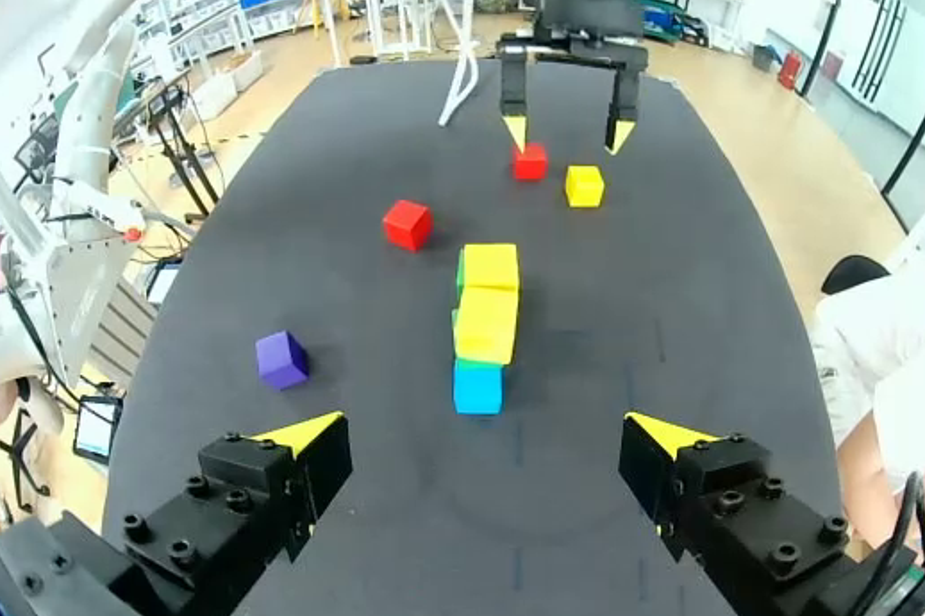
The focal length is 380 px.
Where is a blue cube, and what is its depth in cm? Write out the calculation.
Pixel: (477, 384)
Endpoints: (454, 386), (502, 386)
Size in the image = 502 − 454 = 48 px
True size ≈ 3.0 cm
Distance = focal length × true size ÷ size in the image = 380 × 3.0 ÷ 48 = 23.8 cm
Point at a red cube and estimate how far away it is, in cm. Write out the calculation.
Pixel: (406, 220)
Endpoints: (387, 215), (428, 233)
Size in the image = √((428 − 387)² + (233 − 215)²) = 45 px
True size ≈ 4.0 cm
Distance = focal length × true size ÷ size in the image = 380 × 4.0 ÷ 45 = 33.8 cm
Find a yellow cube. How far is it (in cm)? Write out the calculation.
Pixel: (490, 309)
Endpoints: (481, 362), (489, 287)
Size in the image = √((489 − 481)² + (362 − 287)²) = 75 px
True size ≈ 4.0 cm
Distance = focal length × true size ÷ size in the image = 380 × 4.0 ÷ 75 = 20.3 cm
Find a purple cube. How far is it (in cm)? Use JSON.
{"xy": [283, 366], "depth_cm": 23.2}
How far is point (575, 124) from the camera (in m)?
0.469
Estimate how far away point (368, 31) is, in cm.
286.2
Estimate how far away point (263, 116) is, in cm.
195.7
